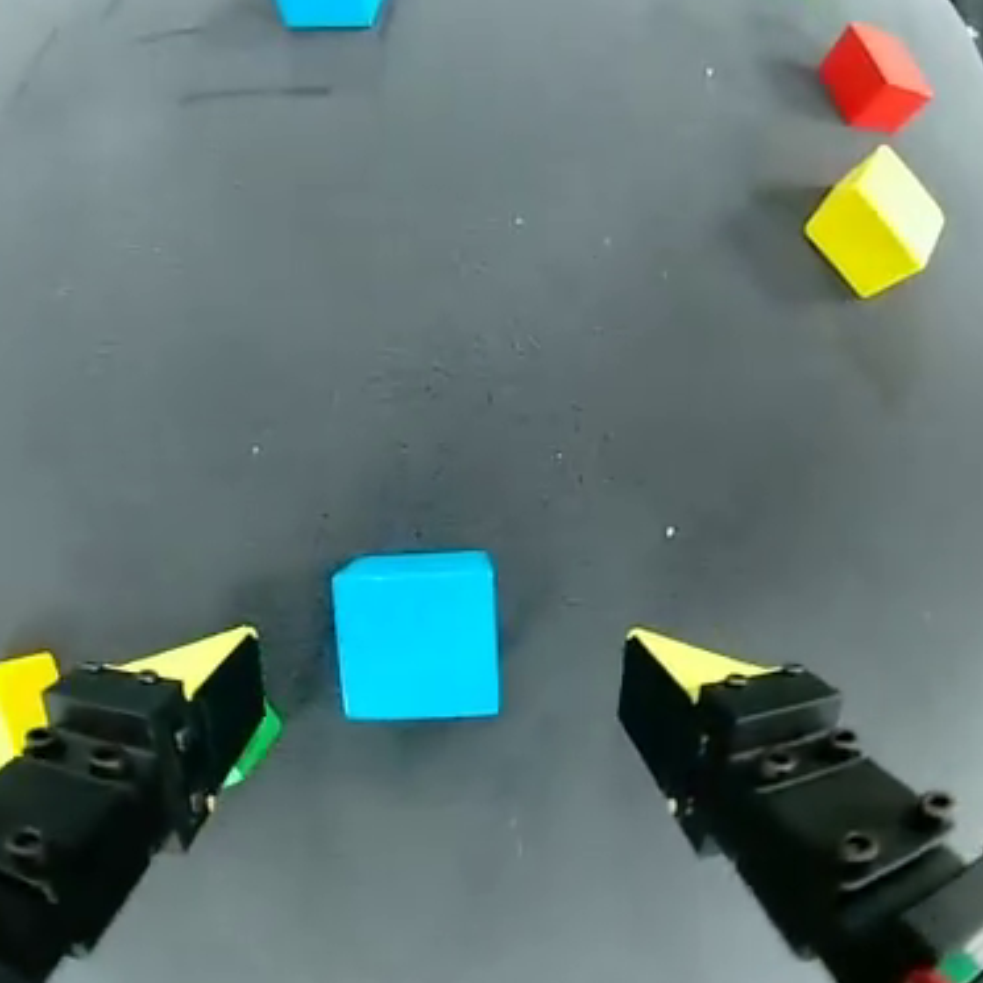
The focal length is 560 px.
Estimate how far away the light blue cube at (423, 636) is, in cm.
10.3
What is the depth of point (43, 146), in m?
0.147
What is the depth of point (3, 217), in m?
0.144
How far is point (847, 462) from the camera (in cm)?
12.6
